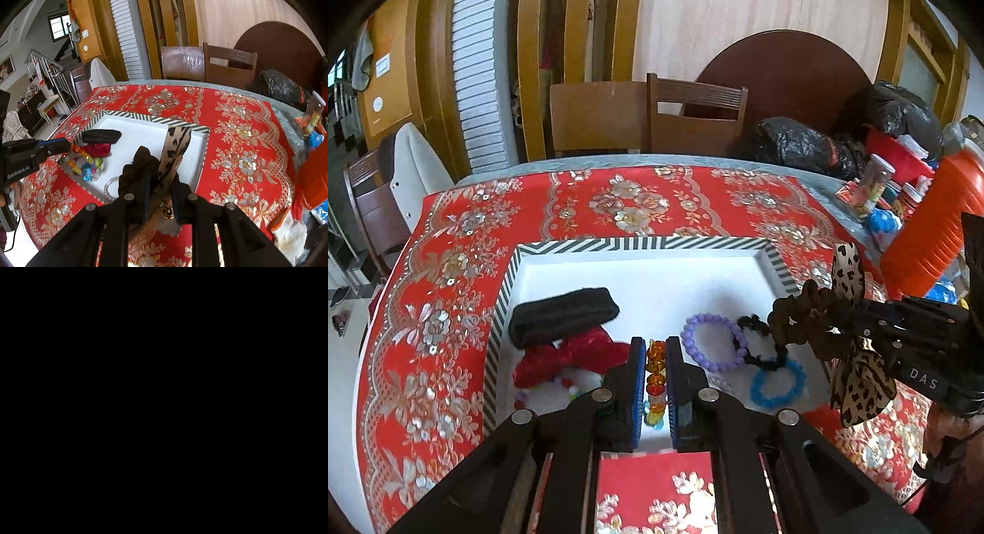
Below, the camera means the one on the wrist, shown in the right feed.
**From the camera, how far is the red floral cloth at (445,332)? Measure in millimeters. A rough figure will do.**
226 mm

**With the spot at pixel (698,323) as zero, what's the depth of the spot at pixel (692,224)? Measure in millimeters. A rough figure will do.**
126 mm

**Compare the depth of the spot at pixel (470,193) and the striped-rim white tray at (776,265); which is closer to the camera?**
the striped-rim white tray at (776,265)

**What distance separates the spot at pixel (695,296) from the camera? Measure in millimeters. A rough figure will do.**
298 mm

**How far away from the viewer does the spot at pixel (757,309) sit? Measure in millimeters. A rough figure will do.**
294 mm

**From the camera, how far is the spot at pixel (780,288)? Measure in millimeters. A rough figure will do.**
303 mm

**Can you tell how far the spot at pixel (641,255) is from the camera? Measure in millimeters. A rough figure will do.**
322 mm

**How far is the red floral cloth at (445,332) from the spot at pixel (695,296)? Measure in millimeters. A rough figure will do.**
309 mm

